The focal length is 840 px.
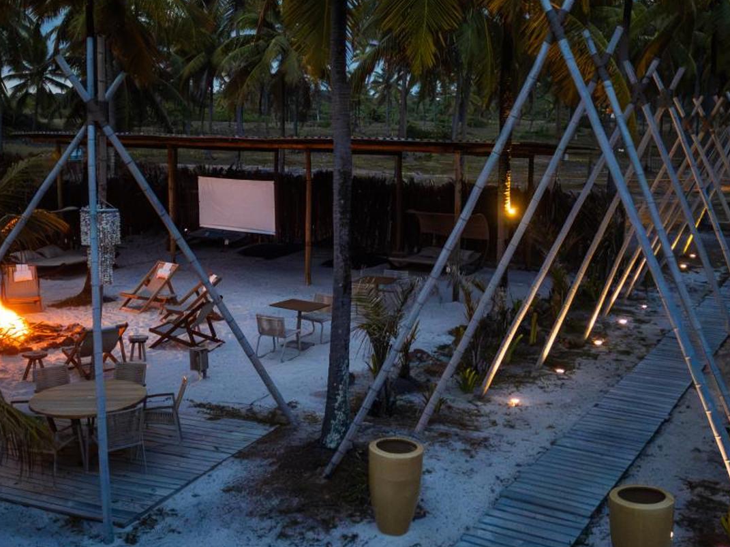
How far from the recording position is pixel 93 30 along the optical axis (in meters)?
8.39

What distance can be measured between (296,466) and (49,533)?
2.29m

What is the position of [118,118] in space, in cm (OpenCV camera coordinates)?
(-1054, -665, 3551)

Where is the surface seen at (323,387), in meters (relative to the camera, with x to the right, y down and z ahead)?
(-0.52, 1.42, 10.45)

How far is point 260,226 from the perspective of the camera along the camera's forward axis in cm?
1833

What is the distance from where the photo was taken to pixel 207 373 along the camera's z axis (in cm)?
1100

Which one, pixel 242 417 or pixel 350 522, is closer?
pixel 350 522

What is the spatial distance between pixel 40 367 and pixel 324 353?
4194 mm

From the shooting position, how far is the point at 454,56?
24267mm

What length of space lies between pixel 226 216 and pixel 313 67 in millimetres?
11161

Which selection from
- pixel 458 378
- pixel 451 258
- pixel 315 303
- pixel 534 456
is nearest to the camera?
pixel 534 456

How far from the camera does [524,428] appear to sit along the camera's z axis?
902 cm

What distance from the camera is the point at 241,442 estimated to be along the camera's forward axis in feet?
28.3

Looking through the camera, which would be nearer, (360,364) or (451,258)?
(360,364)

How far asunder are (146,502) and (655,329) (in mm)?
8887

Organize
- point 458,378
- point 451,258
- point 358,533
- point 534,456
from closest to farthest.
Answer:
point 358,533, point 534,456, point 458,378, point 451,258

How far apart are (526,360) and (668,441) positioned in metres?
2.97

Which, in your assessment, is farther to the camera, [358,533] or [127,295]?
[127,295]

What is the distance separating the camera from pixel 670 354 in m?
11.7

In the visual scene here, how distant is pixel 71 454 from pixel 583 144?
52123 millimetres

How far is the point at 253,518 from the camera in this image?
7.00 metres

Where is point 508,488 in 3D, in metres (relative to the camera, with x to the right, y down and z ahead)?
(1.28, 1.92, 7.55)

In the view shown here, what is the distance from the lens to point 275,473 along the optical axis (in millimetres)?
7874
